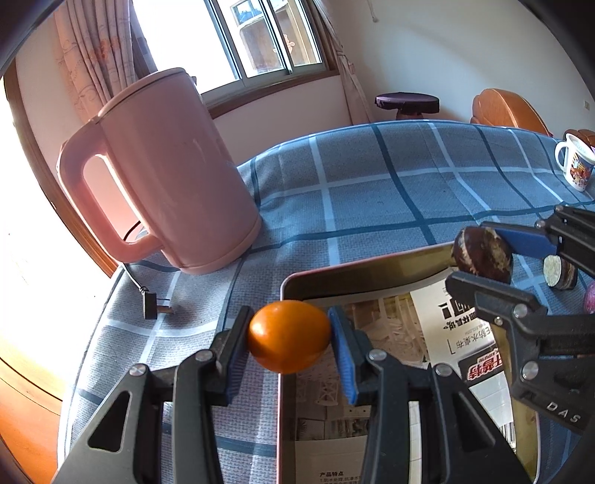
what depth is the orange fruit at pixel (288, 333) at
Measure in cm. Maybe 8.8 cm.
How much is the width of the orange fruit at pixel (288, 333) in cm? 3.4 cm wide.
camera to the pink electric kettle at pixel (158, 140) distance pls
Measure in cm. Its depth is about 16.6 cm.
